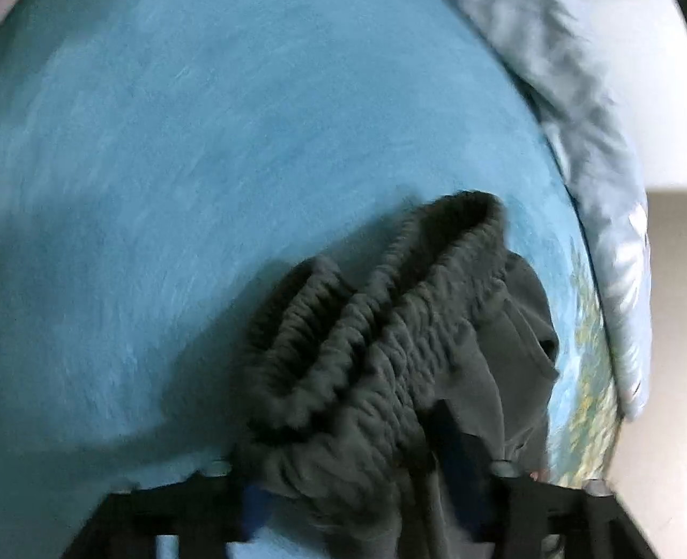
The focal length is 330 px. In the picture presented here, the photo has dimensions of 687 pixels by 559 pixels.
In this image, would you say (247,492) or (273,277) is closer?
(247,492)

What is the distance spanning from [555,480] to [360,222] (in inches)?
17.47

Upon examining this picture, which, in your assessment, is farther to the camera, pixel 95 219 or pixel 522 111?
pixel 522 111

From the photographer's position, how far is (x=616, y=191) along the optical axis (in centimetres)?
33.2

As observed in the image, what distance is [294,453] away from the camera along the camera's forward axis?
0.251 ft

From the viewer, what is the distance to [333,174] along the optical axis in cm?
13.6

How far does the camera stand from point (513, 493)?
2.26 inches

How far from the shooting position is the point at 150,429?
0.289 ft

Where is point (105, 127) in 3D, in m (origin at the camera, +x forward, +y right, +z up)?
(0.083, -0.081, 0.055)

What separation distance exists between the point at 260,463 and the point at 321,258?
72 millimetres

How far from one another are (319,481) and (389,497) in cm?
2.4

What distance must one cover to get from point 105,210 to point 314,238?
79 mm

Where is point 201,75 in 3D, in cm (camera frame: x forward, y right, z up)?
(10.3, -5.5, 8.1)

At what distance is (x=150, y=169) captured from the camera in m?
0.093

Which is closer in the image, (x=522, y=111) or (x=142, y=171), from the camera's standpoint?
(x=142, y=171)

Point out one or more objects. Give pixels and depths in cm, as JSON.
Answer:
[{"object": "gathered elastic waistband", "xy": [385, 340], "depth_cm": 9.9}]

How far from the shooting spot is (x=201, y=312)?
0.337 ft

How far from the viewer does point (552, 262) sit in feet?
0.900
